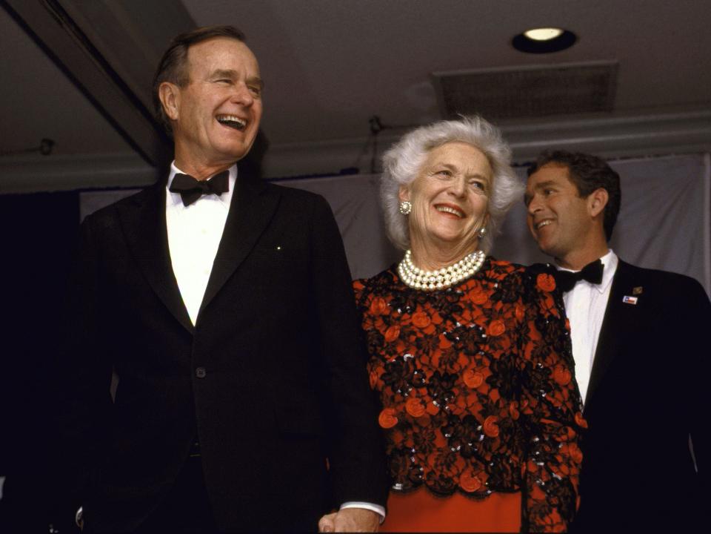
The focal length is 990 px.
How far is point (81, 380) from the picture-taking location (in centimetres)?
234

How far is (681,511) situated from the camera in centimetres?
307

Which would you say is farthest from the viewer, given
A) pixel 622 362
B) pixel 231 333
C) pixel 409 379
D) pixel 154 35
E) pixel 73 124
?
pixel 73 124

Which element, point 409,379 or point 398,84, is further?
point 398,84

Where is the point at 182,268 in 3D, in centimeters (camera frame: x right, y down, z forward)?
(-40, 0, 230)

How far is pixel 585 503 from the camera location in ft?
10.0

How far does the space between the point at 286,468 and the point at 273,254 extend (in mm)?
494

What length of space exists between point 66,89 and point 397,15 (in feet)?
4.96

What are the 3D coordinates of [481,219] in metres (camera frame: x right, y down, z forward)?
(0.38, -0.14, 2.95)

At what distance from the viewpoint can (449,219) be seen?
9.43ft

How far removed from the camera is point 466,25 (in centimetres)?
381

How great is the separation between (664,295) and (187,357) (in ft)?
5.99

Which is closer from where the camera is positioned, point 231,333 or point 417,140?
point 231,333

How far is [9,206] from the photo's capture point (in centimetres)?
493

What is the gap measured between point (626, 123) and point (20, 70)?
2.70 meters

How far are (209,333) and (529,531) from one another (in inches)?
35.8

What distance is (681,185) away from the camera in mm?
4367

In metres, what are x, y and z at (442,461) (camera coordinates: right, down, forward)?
(0.22, 0.50, 2.54)

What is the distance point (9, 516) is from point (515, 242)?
2596 millimetres

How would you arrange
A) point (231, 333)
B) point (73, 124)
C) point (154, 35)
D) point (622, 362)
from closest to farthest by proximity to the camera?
point (231, 333) → point (622, 362) → point (154, 35) → point (73, 124)

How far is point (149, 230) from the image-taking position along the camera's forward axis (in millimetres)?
2367

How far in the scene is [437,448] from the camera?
2.56m

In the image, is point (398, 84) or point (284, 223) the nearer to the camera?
point (284, 223)
